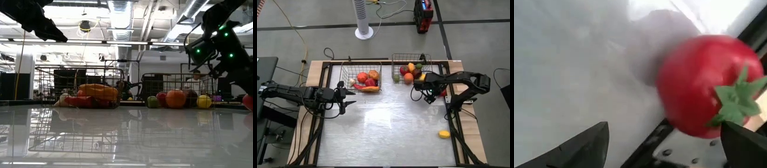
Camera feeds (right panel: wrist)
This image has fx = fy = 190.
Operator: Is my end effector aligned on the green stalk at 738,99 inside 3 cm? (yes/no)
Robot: no
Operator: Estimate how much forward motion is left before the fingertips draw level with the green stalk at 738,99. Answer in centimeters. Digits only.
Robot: 1.3
